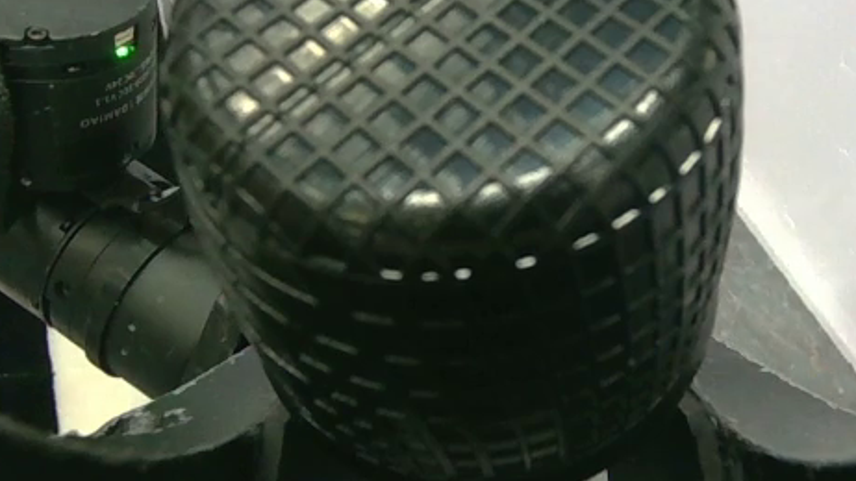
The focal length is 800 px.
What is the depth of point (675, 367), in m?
0.077
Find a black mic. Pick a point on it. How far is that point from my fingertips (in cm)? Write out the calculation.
Where the fingertips would meet: at (493, 270), depth ~ 15.0 cm
Black mic: at (454, 61), depth ~ 6.1 cm
Forward = object depth - fingertip depth = 6.1 - 15.0 = -8.9 cm
Right of the fingertips ~ -0.2 cm
Down from the fingertips ~ -2.6 cm
Straight-line distance = sqrt(forward**2 + right**2 + down**2) = sqrt((-8.9)**2 + (-0.2)**2 + (-2.6)**2) = 9.3 cm
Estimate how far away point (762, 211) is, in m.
0.741
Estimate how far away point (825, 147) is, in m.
0.693
